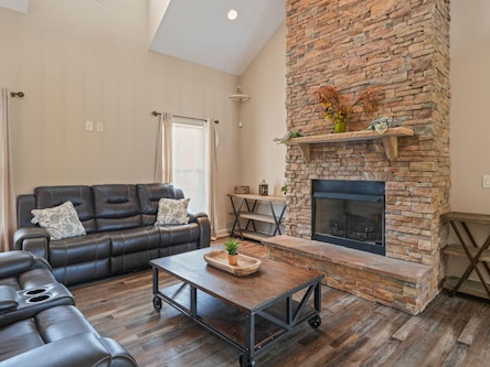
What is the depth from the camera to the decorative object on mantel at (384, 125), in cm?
291.2
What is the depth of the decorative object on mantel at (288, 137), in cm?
384.2
